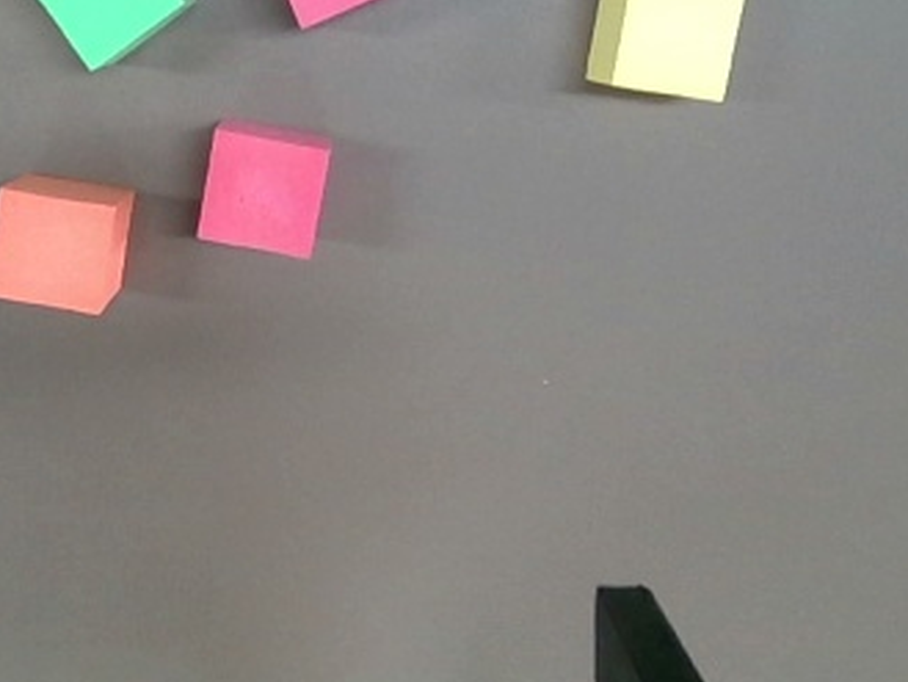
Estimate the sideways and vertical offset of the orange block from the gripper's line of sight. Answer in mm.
About 140 mm to the left and 4 mm up.

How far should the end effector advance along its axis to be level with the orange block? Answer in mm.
407 mm from the fingertips.

